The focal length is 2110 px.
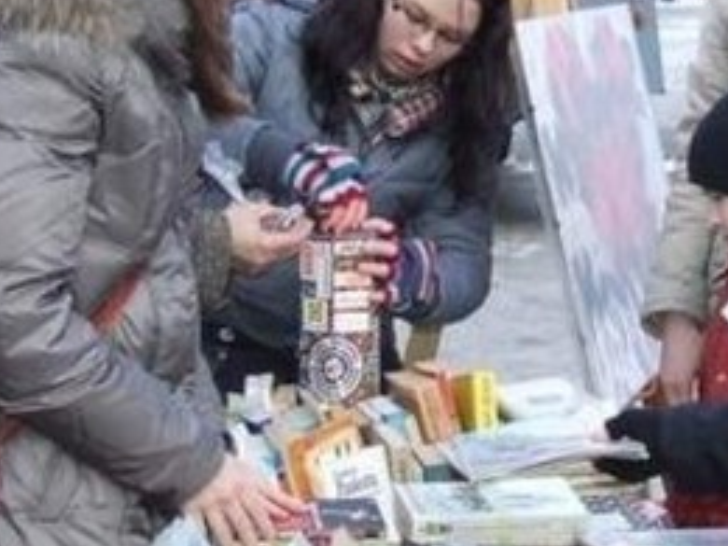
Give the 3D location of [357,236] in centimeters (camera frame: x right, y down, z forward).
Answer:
(-1, -6, 340)

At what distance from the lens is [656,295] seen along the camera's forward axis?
4.04 meters

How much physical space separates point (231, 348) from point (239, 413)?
57 centimetres

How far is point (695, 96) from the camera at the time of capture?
13.6 feet

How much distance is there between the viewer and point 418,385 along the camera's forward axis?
3.51 meters

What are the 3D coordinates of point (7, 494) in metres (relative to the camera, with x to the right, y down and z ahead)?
(-0.45, 0.28, 2.68)

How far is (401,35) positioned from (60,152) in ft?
4.05

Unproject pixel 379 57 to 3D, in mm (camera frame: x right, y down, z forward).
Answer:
(28, -382, 3782)

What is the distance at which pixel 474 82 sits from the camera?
12.4ft

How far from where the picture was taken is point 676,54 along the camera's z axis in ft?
82.8

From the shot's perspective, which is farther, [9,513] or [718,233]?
[718,233]

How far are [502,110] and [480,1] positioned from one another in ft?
0.71

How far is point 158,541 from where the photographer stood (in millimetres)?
2652

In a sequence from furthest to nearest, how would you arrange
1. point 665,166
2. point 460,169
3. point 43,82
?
point 665,166 → point 460,169 → point 43,82

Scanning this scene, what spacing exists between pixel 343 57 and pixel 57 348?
1.38 m

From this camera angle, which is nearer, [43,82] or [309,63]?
[43,82]

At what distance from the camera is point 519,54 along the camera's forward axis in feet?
12.2

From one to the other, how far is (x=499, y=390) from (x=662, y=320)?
0.54 metres

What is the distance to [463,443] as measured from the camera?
3312 mm

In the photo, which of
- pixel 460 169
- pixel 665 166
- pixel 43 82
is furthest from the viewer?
pixel 665 166

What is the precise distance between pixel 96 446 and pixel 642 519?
2.81 ft

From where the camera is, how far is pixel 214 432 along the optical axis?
279cm

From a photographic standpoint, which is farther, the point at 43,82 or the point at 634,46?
the point at 634,46
